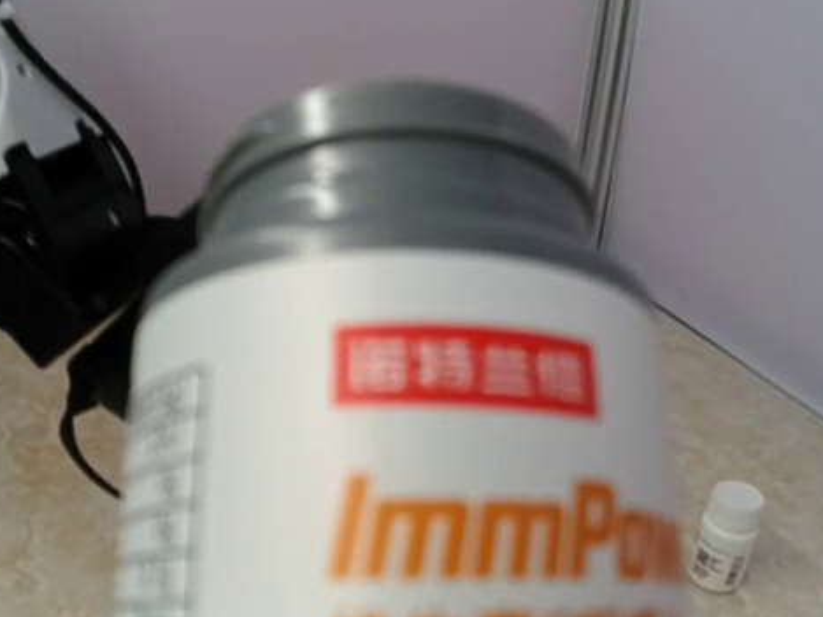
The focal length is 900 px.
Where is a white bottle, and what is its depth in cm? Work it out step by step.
Position in the image: (729, 530)
Edge pixels: (698, 529), (753, 543)
Apparent span = sqrt((753 - 698)**2 + (543 - 529)**2) = 57 px
Actual span ~ 3.1 cm
Distance from the camera = focal length * actual span / apparent span = 900 * 3.1 / 57 = 48.9 cm
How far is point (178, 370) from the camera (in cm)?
6.7
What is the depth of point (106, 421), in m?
0.59
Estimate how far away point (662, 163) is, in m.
0.89
